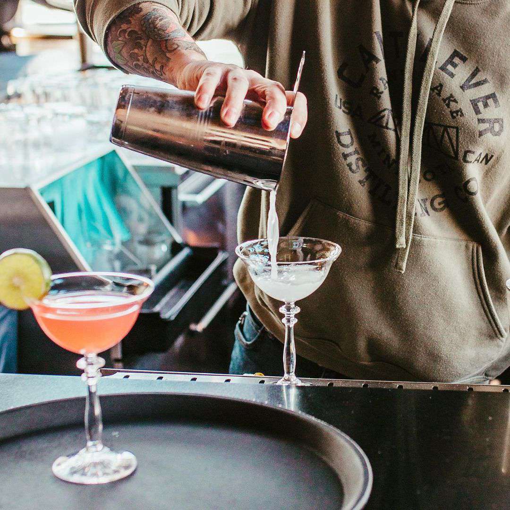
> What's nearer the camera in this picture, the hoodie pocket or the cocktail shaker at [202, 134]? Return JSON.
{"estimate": "cocktail shaker"}
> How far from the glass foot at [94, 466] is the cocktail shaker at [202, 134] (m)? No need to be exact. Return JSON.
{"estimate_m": 0.33}
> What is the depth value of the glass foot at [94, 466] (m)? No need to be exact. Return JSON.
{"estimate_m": 0.89}
